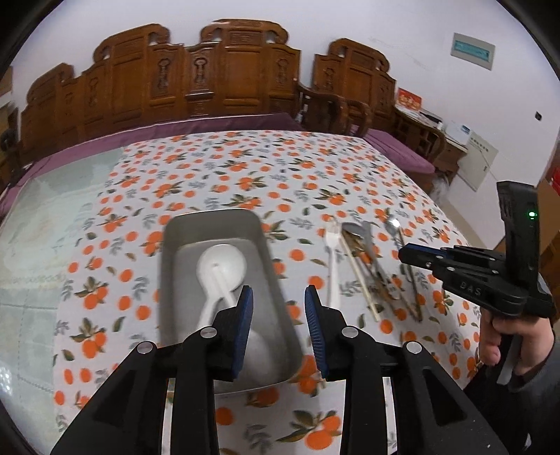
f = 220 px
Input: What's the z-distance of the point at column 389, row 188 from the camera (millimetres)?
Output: About 494 millimetres.
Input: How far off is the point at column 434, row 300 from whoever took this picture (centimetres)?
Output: About 27.3 centimetres.
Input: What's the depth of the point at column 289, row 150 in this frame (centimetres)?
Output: About 54.7 centimetres.
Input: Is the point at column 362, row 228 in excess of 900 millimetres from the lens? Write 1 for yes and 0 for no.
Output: 0
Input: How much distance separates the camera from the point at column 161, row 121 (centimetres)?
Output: About 97.6 centimetres.
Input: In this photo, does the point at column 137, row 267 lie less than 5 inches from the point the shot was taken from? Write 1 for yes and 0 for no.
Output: 0
